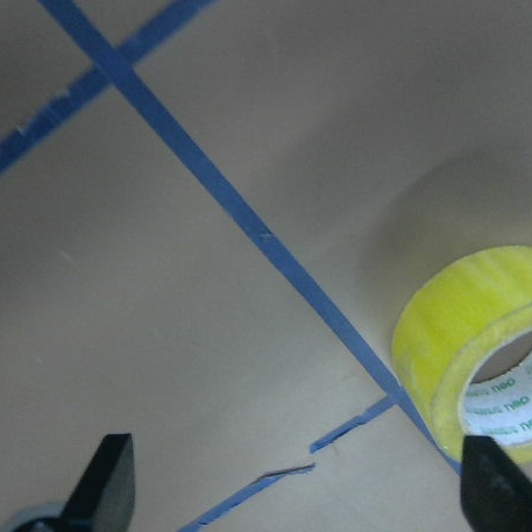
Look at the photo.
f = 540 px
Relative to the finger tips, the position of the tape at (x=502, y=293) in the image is higher.
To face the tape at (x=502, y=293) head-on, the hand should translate 10 cm right and 3 cm up.
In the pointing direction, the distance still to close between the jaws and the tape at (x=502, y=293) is 9 cm.
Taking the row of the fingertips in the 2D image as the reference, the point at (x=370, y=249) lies above it.
